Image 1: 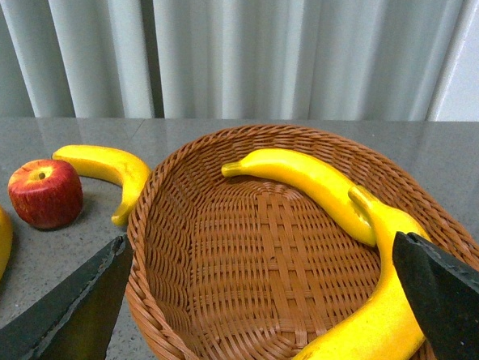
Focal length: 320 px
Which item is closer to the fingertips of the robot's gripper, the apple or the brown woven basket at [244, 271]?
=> brown woven basket
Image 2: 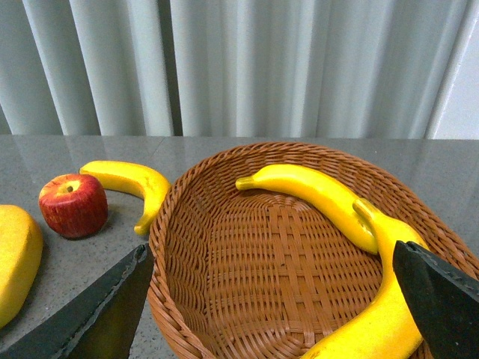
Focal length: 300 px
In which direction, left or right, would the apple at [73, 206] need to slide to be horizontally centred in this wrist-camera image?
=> right
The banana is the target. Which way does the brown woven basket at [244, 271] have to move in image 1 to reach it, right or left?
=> left
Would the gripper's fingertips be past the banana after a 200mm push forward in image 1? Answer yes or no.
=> No
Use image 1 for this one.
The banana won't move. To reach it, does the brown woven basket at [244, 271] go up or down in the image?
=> up
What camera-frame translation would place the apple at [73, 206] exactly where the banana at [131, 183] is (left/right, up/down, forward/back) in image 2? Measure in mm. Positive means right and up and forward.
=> (+33, +24, +81)
